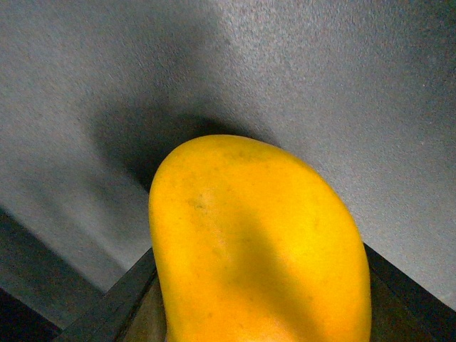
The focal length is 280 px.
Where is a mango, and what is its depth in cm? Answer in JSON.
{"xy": [260, 246], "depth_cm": 6.5}
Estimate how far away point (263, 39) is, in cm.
8.4
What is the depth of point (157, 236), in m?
0.07
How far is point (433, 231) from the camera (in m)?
0.13
